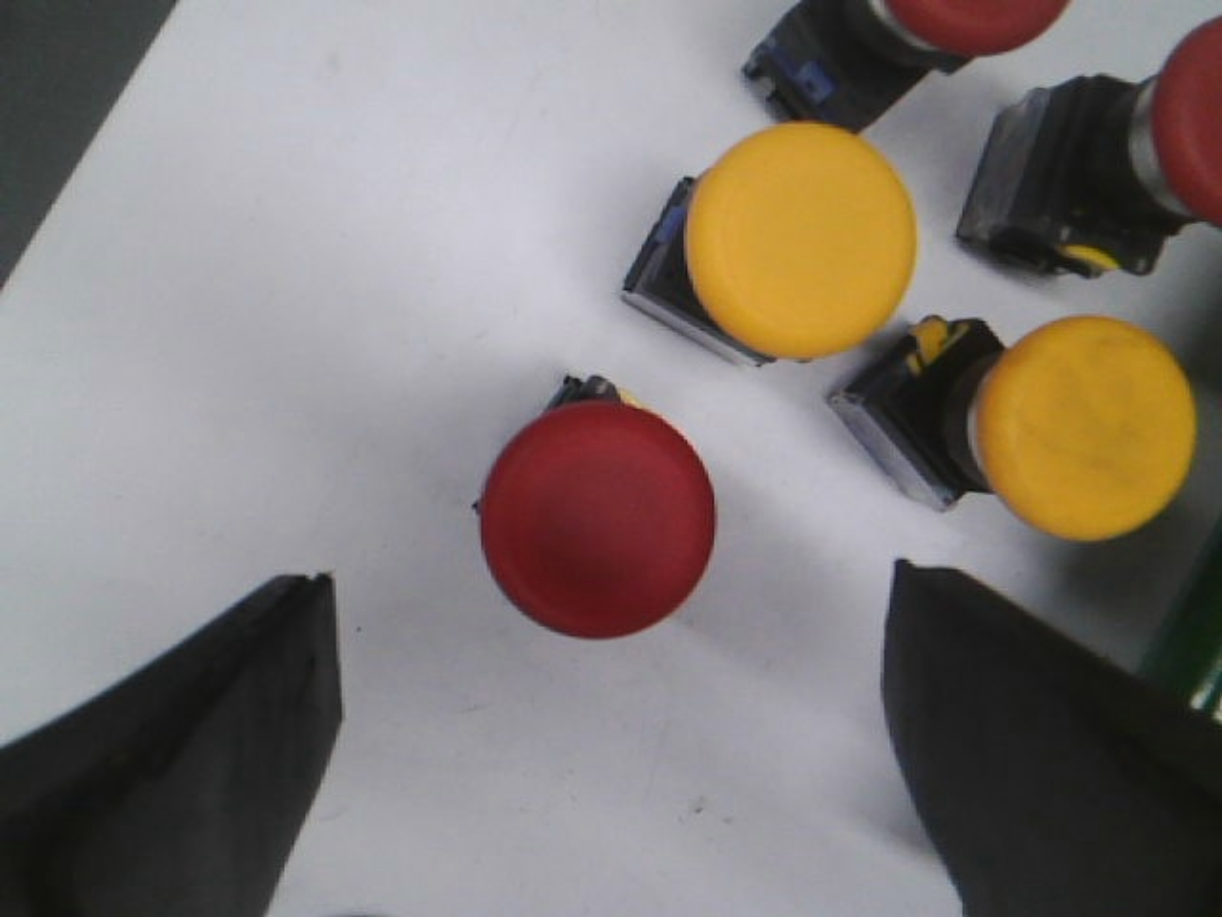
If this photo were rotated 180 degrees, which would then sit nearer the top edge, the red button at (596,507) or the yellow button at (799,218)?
The red button

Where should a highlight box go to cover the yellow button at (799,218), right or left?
Right

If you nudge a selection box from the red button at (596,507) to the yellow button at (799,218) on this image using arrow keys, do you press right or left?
Right

